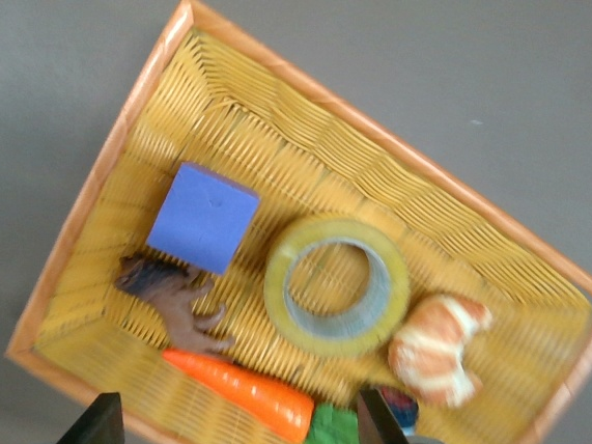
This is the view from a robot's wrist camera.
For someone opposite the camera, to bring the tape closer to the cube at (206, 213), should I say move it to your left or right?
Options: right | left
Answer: right
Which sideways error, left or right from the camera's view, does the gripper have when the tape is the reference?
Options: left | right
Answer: left
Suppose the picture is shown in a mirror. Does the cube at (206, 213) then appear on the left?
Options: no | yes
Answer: no
